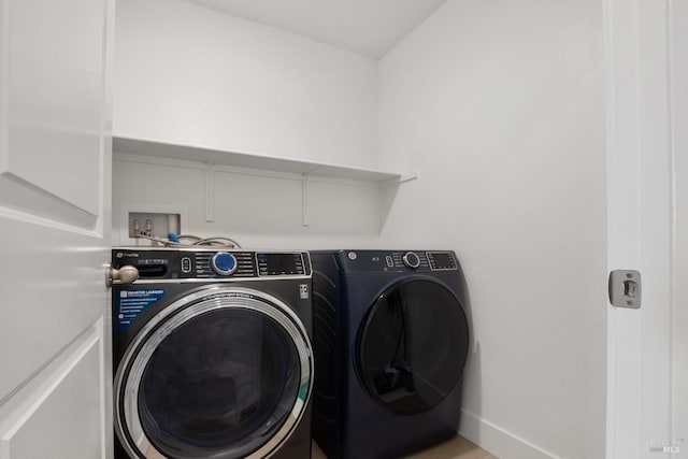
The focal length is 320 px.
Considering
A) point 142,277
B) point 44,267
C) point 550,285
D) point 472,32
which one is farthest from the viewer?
point 472,32

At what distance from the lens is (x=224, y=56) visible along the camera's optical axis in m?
2.01

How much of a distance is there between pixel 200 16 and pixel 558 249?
7.69 ft

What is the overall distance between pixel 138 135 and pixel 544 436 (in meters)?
2.48

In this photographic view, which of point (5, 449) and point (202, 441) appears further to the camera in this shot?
point (202, 441)

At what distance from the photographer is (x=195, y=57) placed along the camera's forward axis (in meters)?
1.94

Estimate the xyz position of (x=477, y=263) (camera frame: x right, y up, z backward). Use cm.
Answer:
(69, -18, -164)

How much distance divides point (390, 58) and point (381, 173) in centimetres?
93

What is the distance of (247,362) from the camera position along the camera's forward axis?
120 centimetres

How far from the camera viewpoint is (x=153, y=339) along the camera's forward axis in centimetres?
104

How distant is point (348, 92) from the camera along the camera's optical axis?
2.41 m

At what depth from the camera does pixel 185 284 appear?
1.11 metres

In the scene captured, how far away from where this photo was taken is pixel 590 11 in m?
1.22

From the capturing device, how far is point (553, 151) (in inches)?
52.8

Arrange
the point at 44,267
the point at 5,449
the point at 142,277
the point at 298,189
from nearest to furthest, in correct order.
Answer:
the point at 5,449, the point at 44,267, the point at 142,277, the point at 298,189

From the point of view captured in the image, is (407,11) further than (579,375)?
Yes

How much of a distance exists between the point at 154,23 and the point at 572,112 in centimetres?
222

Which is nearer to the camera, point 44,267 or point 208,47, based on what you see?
point 44,267

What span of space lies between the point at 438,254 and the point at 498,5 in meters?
1.28

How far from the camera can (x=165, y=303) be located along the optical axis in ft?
3.52

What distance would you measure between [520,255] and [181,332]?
1427mm

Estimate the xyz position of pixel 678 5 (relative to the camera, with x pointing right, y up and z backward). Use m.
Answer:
(0.57, 0.38, -0.54)

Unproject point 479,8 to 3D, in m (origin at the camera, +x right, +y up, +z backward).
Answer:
(0.72, 1.18, -1.69)
